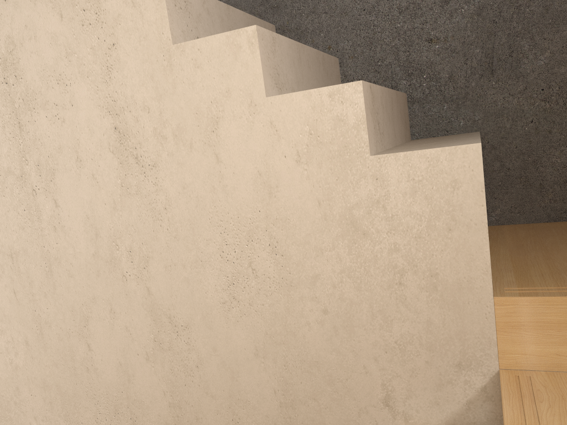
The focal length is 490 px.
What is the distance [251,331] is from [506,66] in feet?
4.23

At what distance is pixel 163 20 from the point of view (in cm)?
132

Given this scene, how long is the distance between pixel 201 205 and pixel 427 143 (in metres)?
0.68

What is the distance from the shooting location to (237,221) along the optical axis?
1355mm

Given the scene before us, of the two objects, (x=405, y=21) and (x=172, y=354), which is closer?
(x=172, y=354)

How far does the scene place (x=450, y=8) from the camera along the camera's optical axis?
5.86ft

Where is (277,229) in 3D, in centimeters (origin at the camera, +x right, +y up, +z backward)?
(-2, -5, -132)

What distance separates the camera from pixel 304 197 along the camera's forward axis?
1270 millimetres

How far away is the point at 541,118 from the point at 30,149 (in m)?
1.75

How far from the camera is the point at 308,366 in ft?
4.45

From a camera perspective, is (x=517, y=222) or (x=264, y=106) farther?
(x=517, y=222)

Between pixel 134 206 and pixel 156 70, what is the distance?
40 centimetres

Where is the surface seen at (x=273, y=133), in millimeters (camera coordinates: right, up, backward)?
(-25, 205, -1269)

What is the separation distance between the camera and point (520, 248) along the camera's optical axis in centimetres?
152

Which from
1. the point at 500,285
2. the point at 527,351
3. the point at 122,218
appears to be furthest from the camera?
the point at 122,218

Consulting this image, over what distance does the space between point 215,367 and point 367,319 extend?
51 centimetres

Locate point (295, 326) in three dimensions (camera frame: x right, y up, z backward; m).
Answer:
(0.03, -0.31, -1.35)

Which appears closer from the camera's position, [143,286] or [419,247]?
[419,247]

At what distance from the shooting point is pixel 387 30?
6.16 feet

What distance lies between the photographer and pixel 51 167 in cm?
156

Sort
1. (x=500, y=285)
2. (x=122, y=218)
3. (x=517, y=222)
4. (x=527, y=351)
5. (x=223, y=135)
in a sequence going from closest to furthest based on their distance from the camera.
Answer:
(x=527, y=351) < (x=500, y=285) < (x=223, y=135) < (x=122, y=218) < (x=517, y=222)

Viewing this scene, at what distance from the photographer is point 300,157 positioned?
126cm

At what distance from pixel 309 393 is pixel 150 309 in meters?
0.55
